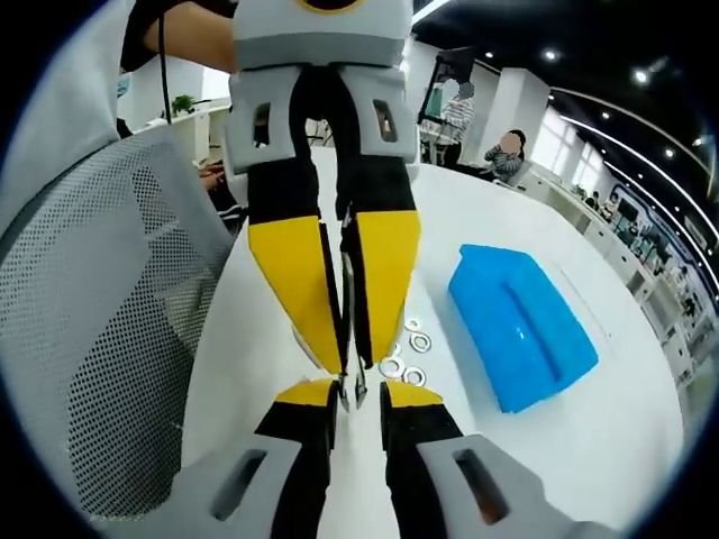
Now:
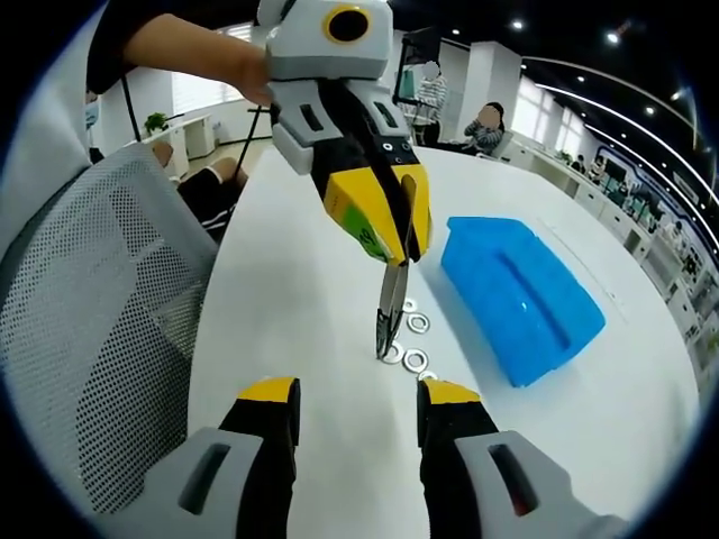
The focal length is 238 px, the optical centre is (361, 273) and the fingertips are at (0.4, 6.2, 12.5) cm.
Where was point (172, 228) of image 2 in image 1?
[189, 214]
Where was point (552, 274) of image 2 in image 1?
[552, 309]
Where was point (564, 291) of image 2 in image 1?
[562, 326]
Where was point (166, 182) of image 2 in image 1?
[190, 167]
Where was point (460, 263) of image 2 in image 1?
[465, 289]
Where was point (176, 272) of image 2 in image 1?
[187, 256]
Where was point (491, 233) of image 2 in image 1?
[498, 263]
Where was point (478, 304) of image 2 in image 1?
[478, 331]
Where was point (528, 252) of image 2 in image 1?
[532, 285]
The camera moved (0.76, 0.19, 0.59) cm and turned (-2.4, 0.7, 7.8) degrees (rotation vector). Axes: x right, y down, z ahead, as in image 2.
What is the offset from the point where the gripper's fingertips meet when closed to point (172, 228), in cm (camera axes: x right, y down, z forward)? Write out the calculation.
Match in image 1: (189, 214)
Lens distortion: too large to triangulate
Depth: about 18.1 cm
Right of the camera: about -19.1 cm
Down from the camera: about -4.6 cm
From the fingertips = (right, down, depth) - fingertips = (-19.1, -4.6, 18.1) - (0.4, 6.2, 12.5) = (-19.5, -10.8, 5.6) cm
Would closing now pinch that exact spot? no
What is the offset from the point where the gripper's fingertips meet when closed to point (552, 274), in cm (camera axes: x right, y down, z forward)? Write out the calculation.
Match in image 1: (552, 309)
Lens distortion: too large to triangulate
Depth: about 20.0 cm
Right of the camera: about 21.1 cm
Down from the camera: about 0.1 cm
From the fingertips = (right, down, depth) - fingertips = (21.1, 0.1, 20.0) - (0.4, 6.2, 12.5) = (20.7, -6.1, 7.5) cm
Would closing now pinch that exact spot? no
